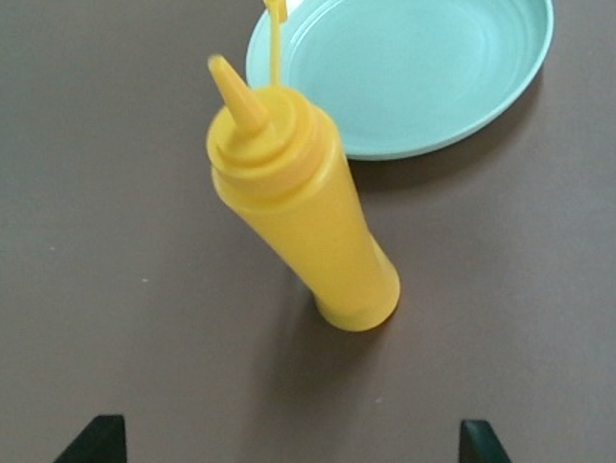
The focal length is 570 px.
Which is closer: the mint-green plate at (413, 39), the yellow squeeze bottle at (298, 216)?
The yellow squeeze bottle
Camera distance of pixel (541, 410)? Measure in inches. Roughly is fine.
10 in
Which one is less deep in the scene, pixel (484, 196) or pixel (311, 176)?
Pixel (311, 176)
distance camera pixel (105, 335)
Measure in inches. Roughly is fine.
14 in
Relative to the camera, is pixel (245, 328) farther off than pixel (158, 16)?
No
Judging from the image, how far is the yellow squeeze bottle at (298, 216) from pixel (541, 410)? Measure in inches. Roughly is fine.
6 in
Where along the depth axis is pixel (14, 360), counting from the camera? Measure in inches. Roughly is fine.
14 in
